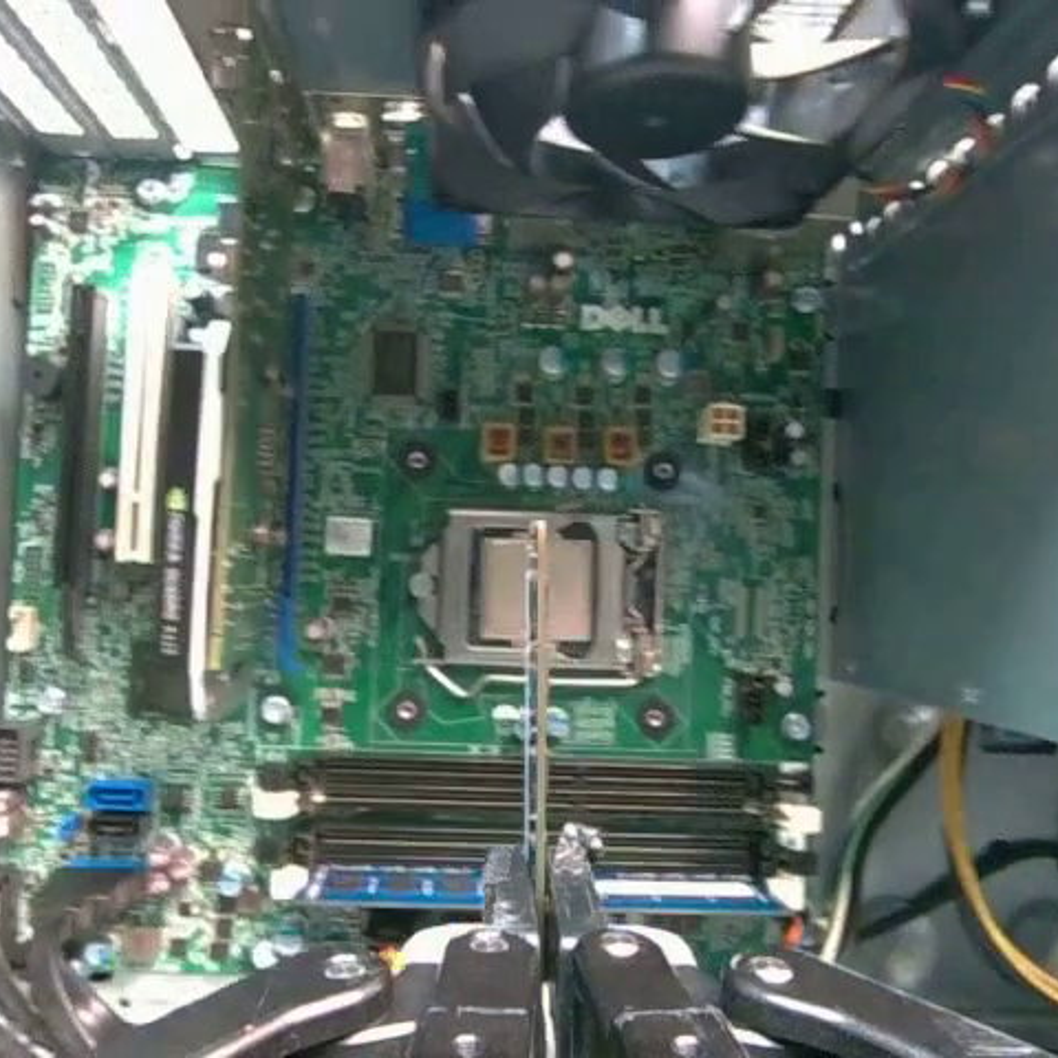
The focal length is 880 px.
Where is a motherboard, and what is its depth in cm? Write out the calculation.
Pixel: (320, 391)
Opposite edges: (390, 945), (411, 110)
Apparent span = sqrt((411 - 390)^2 + (945 - 110)^2) = 835 px
Physical span: about 23.3 cm
Distance = focal length * physical span / apparent span = 880 * 23.3 / 835 = 24.6 cm
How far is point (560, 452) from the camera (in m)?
0.26
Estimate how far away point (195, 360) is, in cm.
19.4
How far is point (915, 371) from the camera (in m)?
0.23
